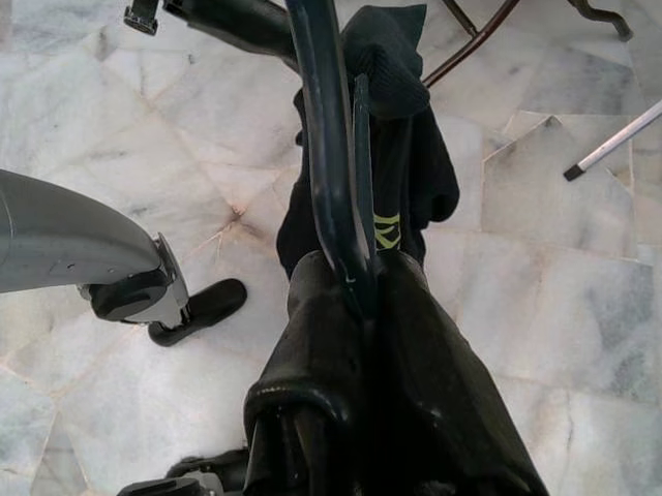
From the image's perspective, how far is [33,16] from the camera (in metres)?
1.08

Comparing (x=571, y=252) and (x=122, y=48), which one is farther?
(x=122, y=48)

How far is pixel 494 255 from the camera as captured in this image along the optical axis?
32.65 inches

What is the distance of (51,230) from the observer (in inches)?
12.02

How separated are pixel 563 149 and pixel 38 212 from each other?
961 millimetres

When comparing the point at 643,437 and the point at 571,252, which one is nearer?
the point at 643,437

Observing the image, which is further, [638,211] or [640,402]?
[638,211]

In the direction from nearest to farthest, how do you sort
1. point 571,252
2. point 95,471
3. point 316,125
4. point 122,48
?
point 316,125, point 95,471, point 571,252, point 122,48

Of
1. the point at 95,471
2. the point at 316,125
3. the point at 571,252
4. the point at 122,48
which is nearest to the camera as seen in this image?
the point at 316,125

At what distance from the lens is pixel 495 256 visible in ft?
2.72

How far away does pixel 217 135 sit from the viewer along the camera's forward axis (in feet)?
3.08

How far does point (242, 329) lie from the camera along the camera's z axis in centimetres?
77.8

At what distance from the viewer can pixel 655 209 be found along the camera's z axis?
2.811 feet

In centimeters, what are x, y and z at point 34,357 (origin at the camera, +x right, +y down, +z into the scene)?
(-55.5, 21.0, 77.3)

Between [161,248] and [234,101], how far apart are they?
60.7 centimetres

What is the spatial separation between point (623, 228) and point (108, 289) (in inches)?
36.48

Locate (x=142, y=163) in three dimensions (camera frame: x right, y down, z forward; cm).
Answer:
(-41.9, -17.8, 91.7)

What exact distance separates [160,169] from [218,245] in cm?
23.2

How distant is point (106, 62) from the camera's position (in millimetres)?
1023

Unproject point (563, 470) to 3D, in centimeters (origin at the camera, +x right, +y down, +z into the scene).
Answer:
(39.1, 38.3, 70.1)

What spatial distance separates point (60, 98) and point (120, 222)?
2.663 feet

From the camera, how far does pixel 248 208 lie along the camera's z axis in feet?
2.85

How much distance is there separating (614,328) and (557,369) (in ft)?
0.47
